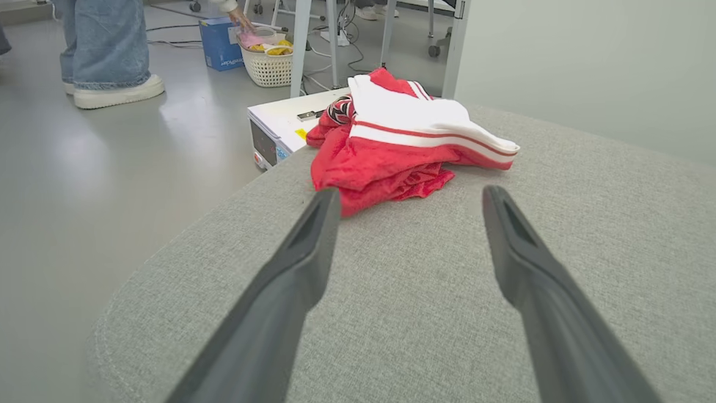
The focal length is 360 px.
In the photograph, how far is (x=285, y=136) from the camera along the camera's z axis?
73.5cm

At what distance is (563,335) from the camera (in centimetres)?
6.4

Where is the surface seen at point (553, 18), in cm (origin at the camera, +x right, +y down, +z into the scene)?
(33.3, -31.2, 55.3)

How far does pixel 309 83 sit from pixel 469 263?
4.114 ft

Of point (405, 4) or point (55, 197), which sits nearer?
point (55, 197)

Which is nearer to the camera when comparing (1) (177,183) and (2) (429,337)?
(2) (429,337)

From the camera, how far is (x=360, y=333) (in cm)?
21.7

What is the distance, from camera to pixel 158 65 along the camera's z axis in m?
1.610

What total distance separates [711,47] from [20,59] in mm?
2365

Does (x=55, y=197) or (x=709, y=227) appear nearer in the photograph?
(x=709, y=227)

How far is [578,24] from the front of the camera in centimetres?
53.5

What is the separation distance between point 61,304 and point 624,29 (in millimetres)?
1095

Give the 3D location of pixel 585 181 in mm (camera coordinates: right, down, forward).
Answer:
(217, -18, 319)

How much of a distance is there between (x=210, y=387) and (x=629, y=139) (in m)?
0.734

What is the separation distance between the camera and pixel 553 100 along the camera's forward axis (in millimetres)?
621

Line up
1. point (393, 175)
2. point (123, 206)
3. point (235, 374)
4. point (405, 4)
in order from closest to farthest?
point (235, 374)
point (393, 175)
point (123, 206)
point (405, 4)

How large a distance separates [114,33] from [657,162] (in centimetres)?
143.2

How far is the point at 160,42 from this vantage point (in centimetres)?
184.8

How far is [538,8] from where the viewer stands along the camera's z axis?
55.9cm

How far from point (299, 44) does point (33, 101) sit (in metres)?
1.027

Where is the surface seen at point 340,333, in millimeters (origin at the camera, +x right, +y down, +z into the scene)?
(-9, 77, 218)

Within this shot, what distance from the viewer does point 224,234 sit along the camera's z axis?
11.33 inches

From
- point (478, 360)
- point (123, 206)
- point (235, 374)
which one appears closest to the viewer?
point (235, 374)
